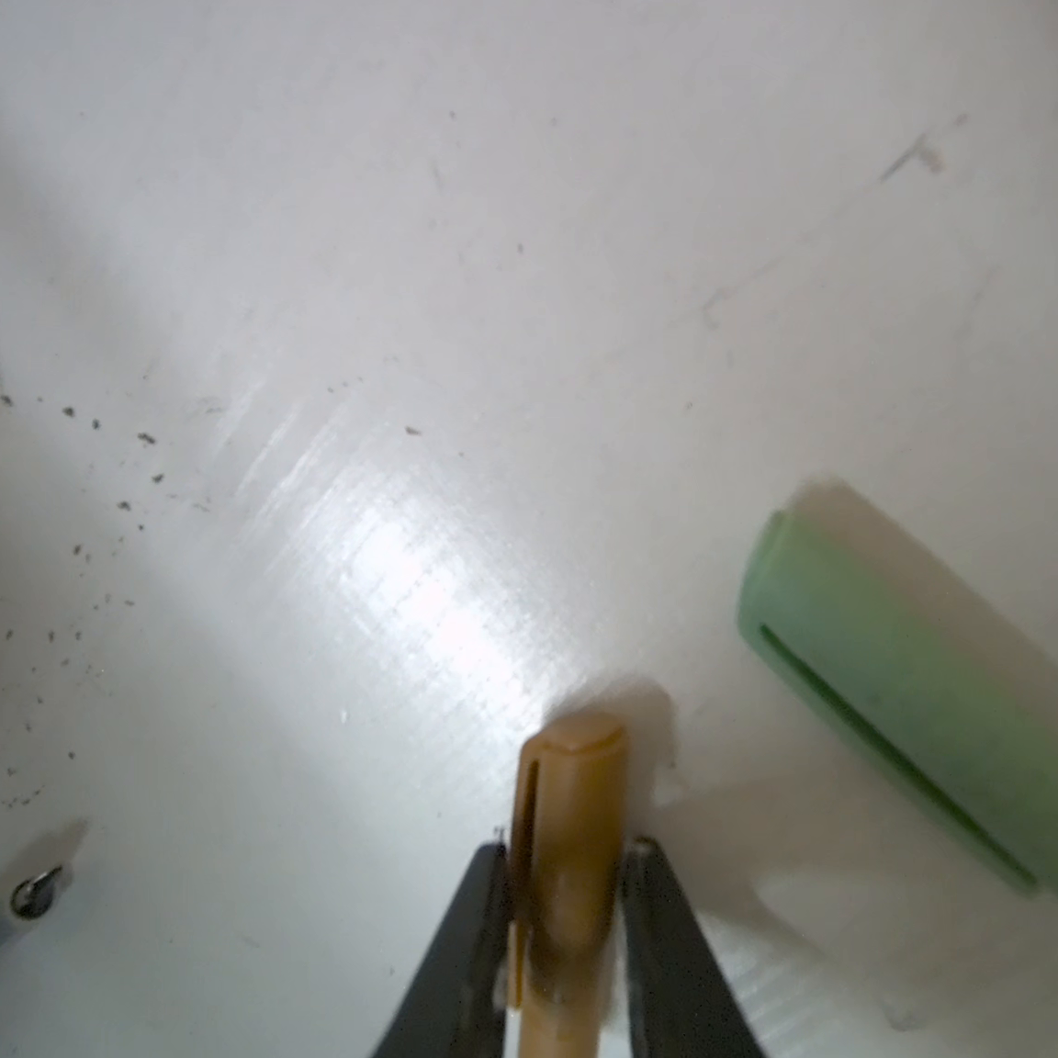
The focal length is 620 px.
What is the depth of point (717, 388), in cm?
8.0
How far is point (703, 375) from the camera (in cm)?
8.1
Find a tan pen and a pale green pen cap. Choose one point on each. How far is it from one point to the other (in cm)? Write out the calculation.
Tan pen: at (567, 838), depth ≈ 8.7 cm
Pale green pen cap: at (909, 701), depth ≈ 7.2 cm
Difference in the image plane ≈ 4.6 cm
Depth difference = 8.7 - 7.2 = 1.5 cm
Distance = sqrt(difference in the image plane^2 + depth difference^2) = sqrt(4.6^2 + 1.5^2) = 4.8 cm
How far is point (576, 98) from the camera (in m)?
0.08
